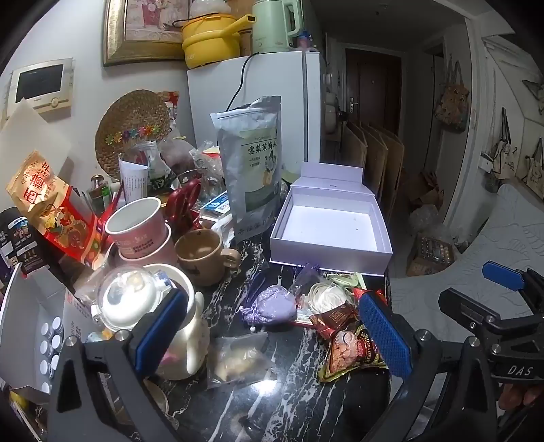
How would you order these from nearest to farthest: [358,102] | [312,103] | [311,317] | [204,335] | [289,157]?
[204,335]
[311,317]
[312,103]
[289,157]
[358,102]

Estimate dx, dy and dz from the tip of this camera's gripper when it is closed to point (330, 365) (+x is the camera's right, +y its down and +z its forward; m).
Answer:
(0.071, 0.125, 0.072)

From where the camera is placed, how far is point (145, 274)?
0.176 meters

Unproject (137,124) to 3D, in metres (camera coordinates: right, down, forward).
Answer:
(-0.342, -0.269, 0.403)

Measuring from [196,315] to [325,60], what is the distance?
9.162 feet

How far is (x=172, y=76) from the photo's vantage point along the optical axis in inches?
23.43

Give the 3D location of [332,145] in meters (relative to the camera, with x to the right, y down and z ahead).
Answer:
(0.400, -0.555, 1.248)

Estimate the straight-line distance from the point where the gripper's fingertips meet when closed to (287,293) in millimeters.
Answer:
174

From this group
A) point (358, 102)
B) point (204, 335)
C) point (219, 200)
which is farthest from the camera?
point (358, 102)

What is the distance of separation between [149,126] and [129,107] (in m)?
0.095

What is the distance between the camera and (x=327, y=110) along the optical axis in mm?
1181

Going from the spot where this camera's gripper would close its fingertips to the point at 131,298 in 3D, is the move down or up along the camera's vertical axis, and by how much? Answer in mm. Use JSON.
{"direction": "down", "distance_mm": 27}

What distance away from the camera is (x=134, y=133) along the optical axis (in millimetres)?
406

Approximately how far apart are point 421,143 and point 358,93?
50.67 inches

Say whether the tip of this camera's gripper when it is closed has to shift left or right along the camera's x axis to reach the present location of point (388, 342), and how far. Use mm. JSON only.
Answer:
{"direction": "right", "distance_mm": 52}

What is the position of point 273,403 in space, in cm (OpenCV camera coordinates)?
(0.2, 21.3, 19.1)

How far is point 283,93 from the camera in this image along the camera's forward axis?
581mm

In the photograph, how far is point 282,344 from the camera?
261mm

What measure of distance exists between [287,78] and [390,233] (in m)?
1.510

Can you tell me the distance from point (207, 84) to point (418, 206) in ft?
6.025

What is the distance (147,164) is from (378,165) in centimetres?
74.4

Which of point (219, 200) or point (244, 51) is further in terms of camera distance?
point (244, 51)

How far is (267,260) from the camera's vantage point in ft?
1.311

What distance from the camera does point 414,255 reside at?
3.647 ft

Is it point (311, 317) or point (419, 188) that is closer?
point (311, 317)

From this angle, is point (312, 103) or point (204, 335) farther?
point (312, 103)

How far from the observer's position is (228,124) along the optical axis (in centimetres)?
31.2
